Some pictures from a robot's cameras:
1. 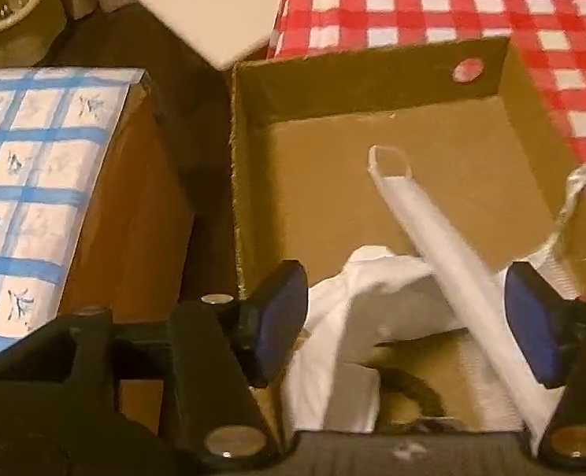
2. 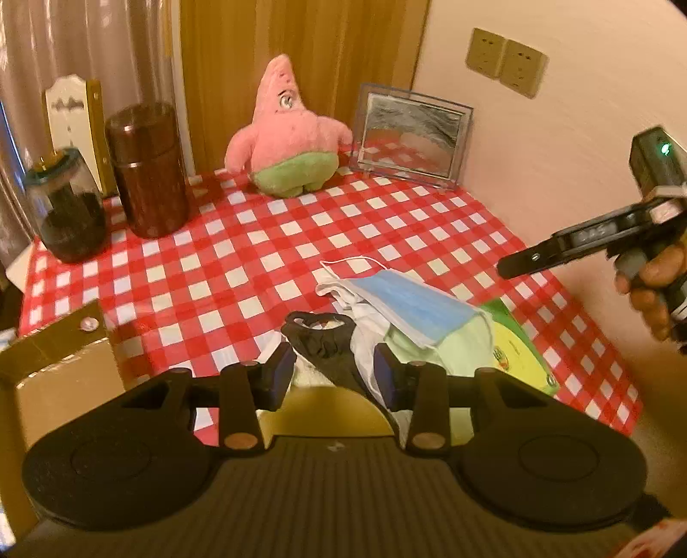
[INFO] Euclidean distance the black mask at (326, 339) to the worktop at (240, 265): 19.8 cm.
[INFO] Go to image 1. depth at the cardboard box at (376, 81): 43.2 cm.
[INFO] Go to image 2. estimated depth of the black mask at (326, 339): 29.5 cm.
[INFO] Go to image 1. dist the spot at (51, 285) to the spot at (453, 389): 57.7 cm.
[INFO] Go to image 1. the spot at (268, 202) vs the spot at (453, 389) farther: The spot at (268, 202).
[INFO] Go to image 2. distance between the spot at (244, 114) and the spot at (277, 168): 16.2 cm.
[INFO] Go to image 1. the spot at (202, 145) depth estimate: 144.7 cm.
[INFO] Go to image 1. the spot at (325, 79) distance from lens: 42.6 cm.
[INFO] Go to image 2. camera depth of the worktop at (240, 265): 43.2 cm.
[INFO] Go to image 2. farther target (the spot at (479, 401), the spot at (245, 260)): The spot at (245, 260).
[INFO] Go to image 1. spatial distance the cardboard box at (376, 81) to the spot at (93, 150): 56.0 cm.
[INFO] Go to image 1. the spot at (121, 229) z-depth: 92.8 cm.
